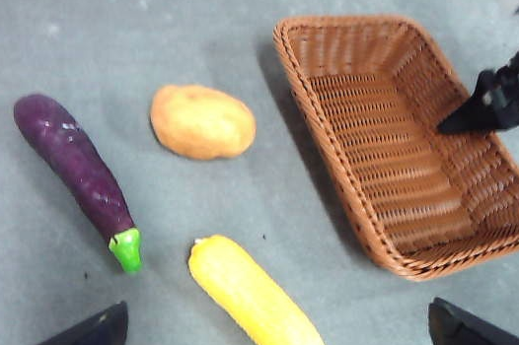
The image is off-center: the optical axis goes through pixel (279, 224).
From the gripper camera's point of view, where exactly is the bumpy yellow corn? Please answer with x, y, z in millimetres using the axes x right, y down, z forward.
(-41, 32, 328)
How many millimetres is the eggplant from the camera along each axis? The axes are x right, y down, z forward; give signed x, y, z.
(-177, -76, 344)
